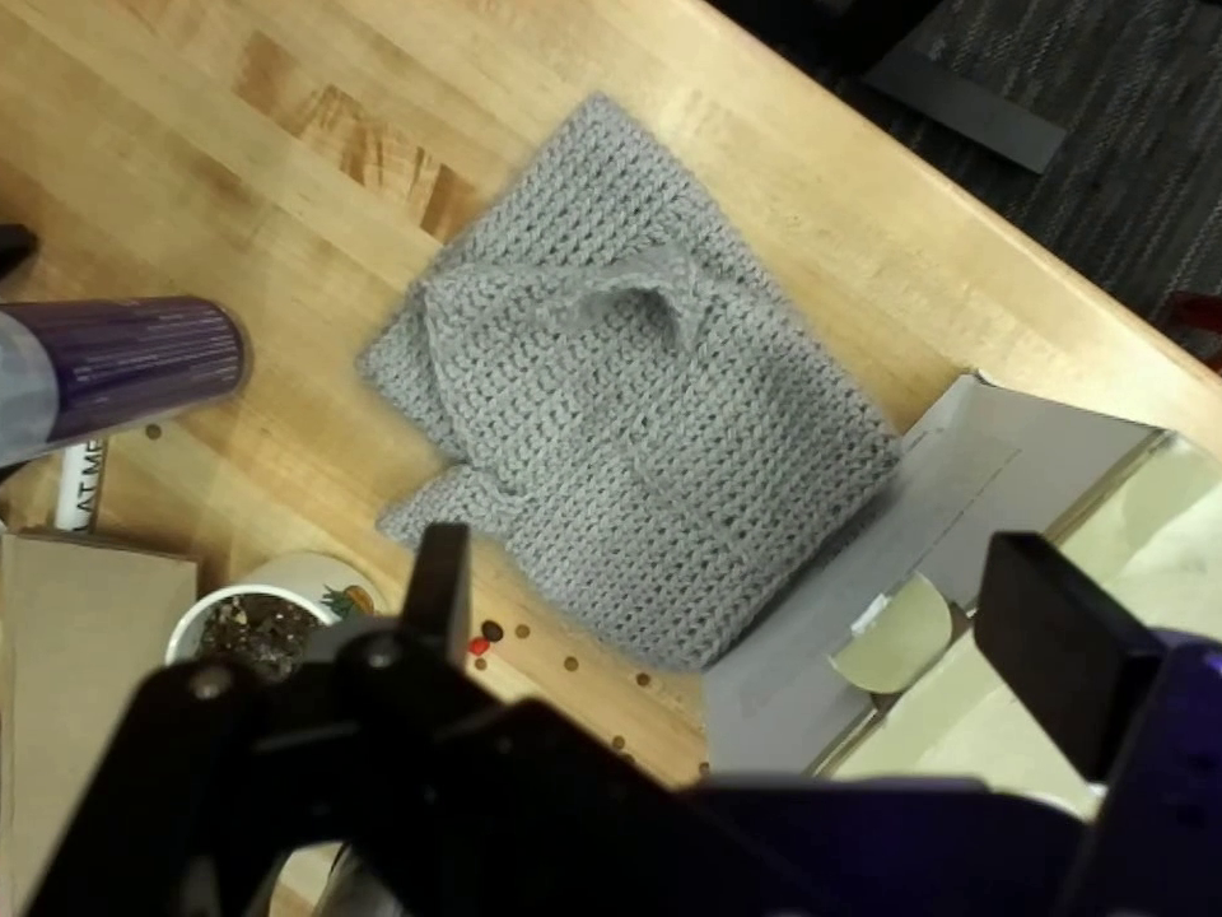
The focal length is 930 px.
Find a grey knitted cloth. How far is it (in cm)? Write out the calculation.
Pixel: (598, 358)
Endpoints: (438, 257), (779, 586)
Apparent span = sqrt((779 - 438)^2 + (586 - 257)^2) = 474 px
Real span ≈ 18.5 cm
Distance = focal length * real span / apparent span = 930 * 18.5 / 474 = 36.3 cm
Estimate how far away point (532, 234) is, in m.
0.362
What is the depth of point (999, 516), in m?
0.253
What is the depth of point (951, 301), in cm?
35.6
